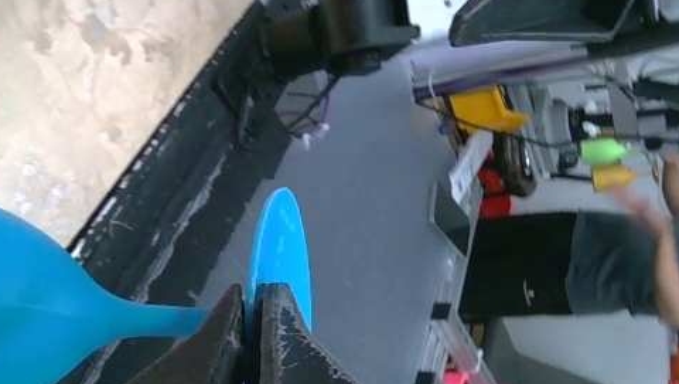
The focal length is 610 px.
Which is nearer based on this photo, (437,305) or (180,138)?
(180,138)

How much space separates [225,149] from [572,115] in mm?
1143

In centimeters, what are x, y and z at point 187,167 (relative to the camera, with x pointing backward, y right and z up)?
(-49.4, -12.6, 2.0)

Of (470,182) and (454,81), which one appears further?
(470,182)

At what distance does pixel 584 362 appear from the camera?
2.718m

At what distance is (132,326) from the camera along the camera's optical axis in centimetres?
14.6

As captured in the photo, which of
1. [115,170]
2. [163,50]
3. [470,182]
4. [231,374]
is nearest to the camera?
[231,374]

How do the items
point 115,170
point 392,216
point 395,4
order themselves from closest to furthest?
point 115,170 < point 395,4 < point 392,216

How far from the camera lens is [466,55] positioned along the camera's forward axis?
34.77 inches

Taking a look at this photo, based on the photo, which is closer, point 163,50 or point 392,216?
point 163,50

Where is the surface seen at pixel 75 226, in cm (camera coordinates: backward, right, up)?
(-40.1, -18.0, -2.3)

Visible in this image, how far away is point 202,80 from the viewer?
0.523 m

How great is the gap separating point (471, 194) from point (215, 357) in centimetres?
102.6

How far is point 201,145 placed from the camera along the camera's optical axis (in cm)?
51.0

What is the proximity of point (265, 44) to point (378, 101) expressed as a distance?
256mm

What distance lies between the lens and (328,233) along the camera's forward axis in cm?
66.6

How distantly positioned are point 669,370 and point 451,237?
216.4 cm

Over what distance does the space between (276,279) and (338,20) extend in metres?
0.391

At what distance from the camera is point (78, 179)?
0.406 m

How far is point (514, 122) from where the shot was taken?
1040 millimetres

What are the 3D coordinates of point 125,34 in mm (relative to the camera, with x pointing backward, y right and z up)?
(-454, -165, 120)

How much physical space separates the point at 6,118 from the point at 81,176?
0.209 ft

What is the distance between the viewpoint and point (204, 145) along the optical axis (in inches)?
20.18
